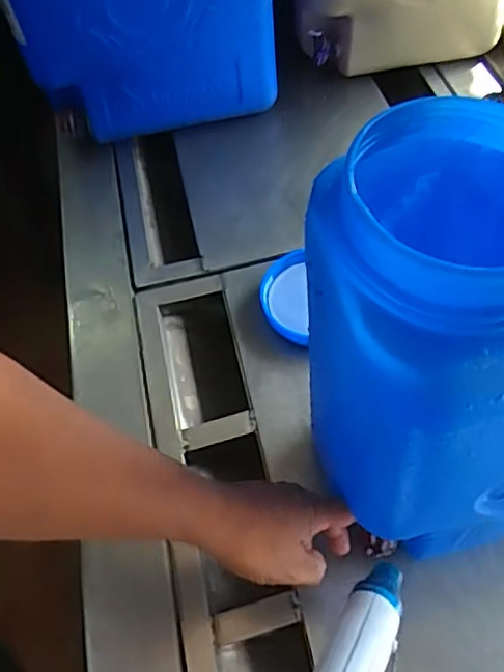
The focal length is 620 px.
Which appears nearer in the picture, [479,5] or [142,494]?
[142,494]

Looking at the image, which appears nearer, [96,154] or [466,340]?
[466,340]

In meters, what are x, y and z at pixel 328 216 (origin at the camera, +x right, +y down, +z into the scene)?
(0.039, -0.062, 0.313)

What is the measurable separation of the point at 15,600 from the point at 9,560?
0.060 m

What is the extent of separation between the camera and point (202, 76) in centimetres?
74.9

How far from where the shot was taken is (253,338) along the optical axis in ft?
2.329

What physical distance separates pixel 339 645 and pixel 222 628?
0.473 ft

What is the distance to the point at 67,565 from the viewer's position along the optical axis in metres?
1.019

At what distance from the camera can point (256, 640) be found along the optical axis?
58.7 cm

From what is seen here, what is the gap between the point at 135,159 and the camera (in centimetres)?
88.2

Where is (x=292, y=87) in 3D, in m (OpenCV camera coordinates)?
(0.065, -0.397, 0.949)

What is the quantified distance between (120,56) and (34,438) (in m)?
0.526

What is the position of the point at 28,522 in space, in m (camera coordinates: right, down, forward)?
(-0.129, 0.106, 0.393)

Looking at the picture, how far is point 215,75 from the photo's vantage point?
2.462 feet

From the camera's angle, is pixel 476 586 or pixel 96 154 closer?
pixel 476 586

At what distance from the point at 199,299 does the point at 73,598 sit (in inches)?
21.60

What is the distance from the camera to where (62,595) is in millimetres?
1023

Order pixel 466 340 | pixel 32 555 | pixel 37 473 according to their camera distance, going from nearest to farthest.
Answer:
pixel 466 340
pixel 37 473
pixel 32 555

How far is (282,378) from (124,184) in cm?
36.5

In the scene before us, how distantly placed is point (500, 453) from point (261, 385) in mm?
367

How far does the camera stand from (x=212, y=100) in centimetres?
78.7

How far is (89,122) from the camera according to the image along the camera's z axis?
0.815 meters

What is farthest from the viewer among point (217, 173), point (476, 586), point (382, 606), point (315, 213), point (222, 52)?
point (217, 173)
